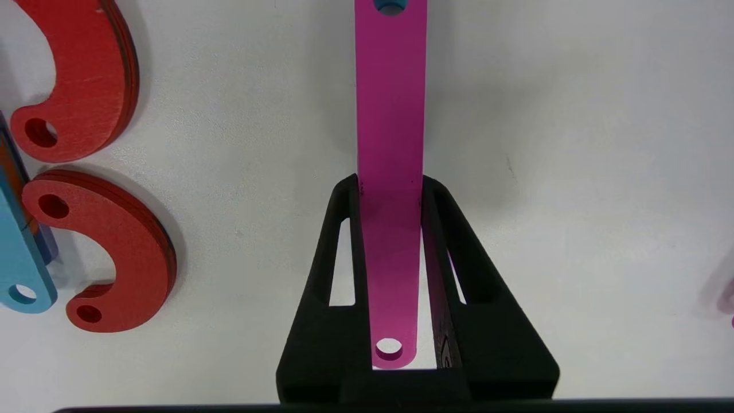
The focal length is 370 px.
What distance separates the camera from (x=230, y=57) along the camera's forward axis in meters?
0.12

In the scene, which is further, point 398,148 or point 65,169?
point 65,169

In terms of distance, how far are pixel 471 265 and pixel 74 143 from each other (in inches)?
5.09

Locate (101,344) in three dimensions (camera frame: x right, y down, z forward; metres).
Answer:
(-0.121, 0.065, 0.170)

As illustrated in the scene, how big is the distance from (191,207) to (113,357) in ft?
0.31

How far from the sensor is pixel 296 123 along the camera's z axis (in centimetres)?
12.5

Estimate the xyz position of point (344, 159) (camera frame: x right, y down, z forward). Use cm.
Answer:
(-0.6, -1.6, 13.1)

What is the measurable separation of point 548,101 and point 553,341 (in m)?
0.11

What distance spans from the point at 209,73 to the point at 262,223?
5.6 centimetres

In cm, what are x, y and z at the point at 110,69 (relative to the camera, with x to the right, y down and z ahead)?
(-7.6, -4.0, 10.9)

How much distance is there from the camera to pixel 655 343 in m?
0.17

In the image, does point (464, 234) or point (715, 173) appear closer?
point (464, 234)

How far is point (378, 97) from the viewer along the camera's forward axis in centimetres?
10.4

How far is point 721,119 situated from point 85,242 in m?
0.24

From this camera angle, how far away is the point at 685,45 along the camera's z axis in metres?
0.12

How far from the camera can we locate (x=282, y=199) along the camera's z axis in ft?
0.45

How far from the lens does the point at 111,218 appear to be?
0.13 m

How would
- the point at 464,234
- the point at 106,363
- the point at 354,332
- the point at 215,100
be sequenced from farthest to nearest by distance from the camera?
1. the point at 106,363
2. the point at 215,100
3. the point at 464,234
4. the point at 354,332

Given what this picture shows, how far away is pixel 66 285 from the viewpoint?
153 millimetres

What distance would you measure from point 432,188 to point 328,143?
0.04 metres

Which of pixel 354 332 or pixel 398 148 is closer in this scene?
pixel 354 332

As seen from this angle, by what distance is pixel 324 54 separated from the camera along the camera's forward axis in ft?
0.38

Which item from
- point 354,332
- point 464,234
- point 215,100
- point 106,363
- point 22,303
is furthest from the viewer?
point 106,363
